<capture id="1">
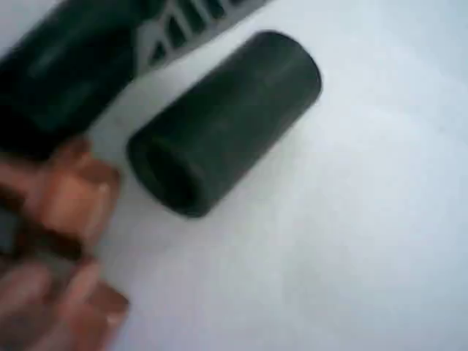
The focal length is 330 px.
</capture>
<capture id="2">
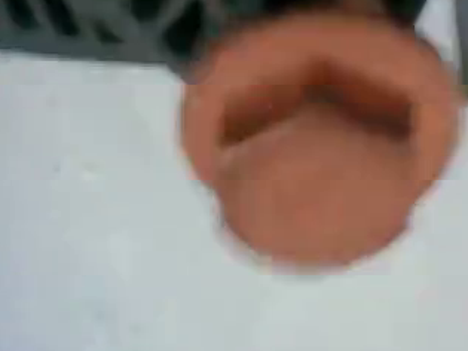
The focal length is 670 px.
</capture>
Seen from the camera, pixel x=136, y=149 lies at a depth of 24.9 centimetres.
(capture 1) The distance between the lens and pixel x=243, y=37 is 13.9 centimetres.
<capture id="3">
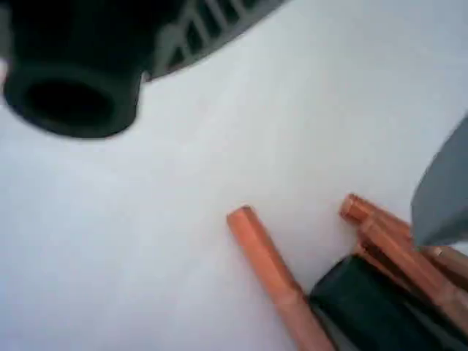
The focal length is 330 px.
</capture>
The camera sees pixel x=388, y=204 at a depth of 23.4 centimetres.
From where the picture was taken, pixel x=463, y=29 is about 21.2 centimetres away.
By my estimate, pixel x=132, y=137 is 22.9 centimetres from the camera.
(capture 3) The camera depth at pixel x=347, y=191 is 23.4 centimetres.
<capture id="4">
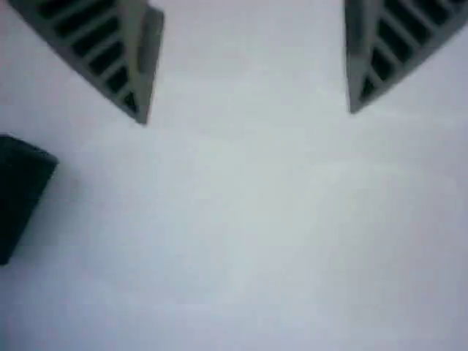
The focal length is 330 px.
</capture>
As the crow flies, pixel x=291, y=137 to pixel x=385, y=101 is 6.4 centimetres.
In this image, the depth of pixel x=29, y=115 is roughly 21.8 centimetres.
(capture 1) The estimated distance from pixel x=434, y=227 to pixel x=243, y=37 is 12.8 centimetres.
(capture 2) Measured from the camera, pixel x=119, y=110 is 25.3 centimetres away.
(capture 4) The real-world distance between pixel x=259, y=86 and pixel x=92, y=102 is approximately 10.9 centimetres.
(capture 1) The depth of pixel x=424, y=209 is 15.9 centimetres.
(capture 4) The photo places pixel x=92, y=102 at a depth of 21.7 centimetres.
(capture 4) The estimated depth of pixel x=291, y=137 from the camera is 21.7 centimetres.
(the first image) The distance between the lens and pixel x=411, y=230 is 16.4 centimetres.
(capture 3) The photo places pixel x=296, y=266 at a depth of 24.4 centimetres.
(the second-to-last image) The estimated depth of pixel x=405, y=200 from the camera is 23.4 centimetres.
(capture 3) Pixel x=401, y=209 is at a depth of 23.4 centimetres.
